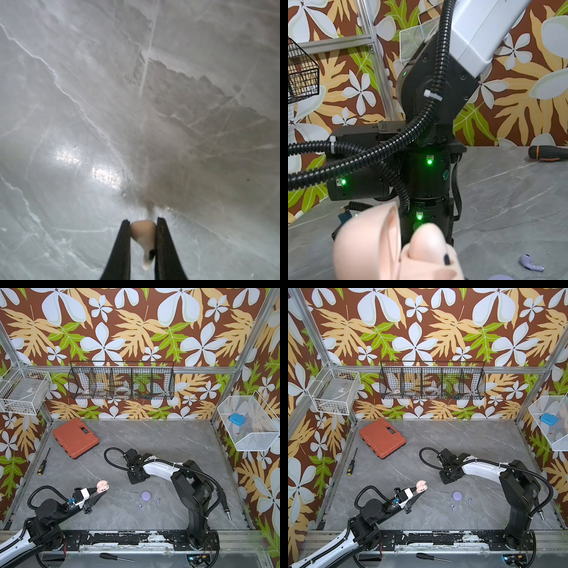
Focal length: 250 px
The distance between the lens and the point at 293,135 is 68.9 cm.
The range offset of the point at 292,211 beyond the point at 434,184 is 43.6 cm.
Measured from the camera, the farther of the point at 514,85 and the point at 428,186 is the point at 514,85.
